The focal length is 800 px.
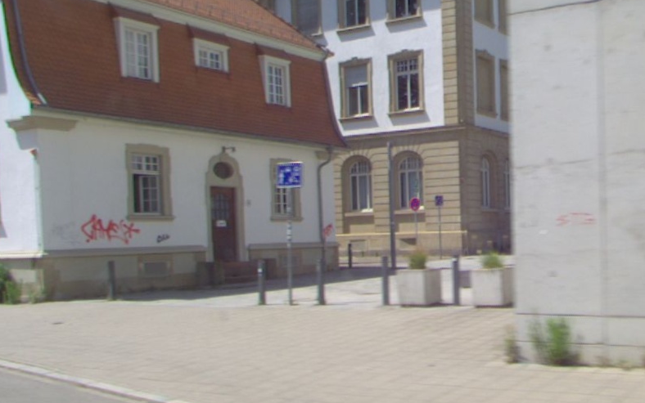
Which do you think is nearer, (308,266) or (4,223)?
(4,223)

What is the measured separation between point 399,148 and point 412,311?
2615cm

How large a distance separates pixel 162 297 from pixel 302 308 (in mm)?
5974

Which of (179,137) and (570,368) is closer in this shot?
(570,368)

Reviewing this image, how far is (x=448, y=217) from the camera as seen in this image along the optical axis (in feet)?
125

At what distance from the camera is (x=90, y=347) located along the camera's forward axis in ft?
42.7

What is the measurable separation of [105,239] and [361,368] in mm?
13923

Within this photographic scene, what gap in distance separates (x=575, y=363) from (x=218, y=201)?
1822 centimetres

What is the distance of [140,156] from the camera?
76.5 feet

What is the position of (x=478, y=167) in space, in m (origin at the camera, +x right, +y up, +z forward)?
(7.54, 1.65, 38.46)

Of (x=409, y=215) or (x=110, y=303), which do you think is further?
(x=409, y=215)

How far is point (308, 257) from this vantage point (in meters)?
28.1

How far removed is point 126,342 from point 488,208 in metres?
29.4

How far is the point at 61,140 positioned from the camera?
21311mm

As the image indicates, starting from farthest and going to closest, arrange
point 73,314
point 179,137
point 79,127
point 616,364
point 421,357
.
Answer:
point 179,137
point 79,127
point 73,314
point 421,357
point 616,364

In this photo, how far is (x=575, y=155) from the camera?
27.8ft

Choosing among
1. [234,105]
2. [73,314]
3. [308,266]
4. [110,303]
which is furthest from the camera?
[308,266]

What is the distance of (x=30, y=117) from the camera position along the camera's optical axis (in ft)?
68.2

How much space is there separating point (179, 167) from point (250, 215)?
3.08 meters

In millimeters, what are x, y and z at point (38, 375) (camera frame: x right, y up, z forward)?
(-3592, -2192, 11098)

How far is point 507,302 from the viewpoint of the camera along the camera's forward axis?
43.6 ft

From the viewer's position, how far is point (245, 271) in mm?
25111

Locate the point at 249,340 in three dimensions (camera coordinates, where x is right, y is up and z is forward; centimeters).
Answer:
(-107, -203, 1240)
